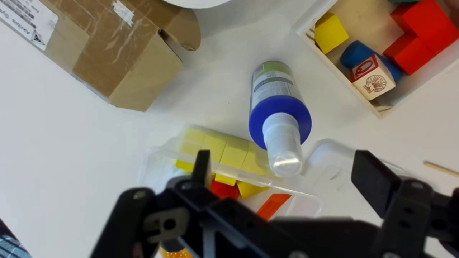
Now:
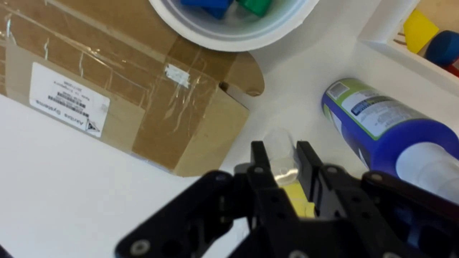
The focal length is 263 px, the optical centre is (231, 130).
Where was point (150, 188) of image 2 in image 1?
[89, 113]
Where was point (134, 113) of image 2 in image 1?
[79, 36]
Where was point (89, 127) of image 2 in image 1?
[35, 39]
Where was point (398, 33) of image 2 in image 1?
[310, 29]
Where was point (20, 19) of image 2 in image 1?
out of view
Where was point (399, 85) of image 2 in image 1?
[316, 77]
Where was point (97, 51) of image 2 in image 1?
out of view
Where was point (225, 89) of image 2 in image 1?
[165, 38]
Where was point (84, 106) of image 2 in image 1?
[32, 17]
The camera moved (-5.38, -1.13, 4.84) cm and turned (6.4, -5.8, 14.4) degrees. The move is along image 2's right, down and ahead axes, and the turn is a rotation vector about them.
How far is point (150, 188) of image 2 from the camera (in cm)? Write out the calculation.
Match in image 1: (89, 113)
Lens distortion: small
With the camera's turn undone = (89, 113) rotated by (-6.4, 5.8, -14.4) degrees = (125, 173)
Shift in x = 125 - 150 = -25 px
Pixels from centre = 125 - 231 = -106 px
Depth = (focal length * move right - pixels from centre * move ahead) / shift = (263 * (-5.38) - (-106) * 4.84) / (-25) = (-1414.94 - (-513.04)) / (-25) = -901.9 / (-25) = 36.1 cm
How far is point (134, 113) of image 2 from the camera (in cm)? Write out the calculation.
Match in image 1: (79, 36)
Lens distortion: small
With the camera's turn undone = (79, 36) rotated by (-6.4, 5.8, -14.4) degrees = (102, 106)
Shift in x = 102 - 134 = -32 px
Pixels from centre = 102 - 231 = -129 px
Depth = (focal length * move right - pixels from centre * move ahead) / shift = (263 * (-5.38) - (-129) * 4.84) / (-32) = (-1414.94 - (-624.36)) / (-32) = -790.58 / (-32) = 24.7 cm
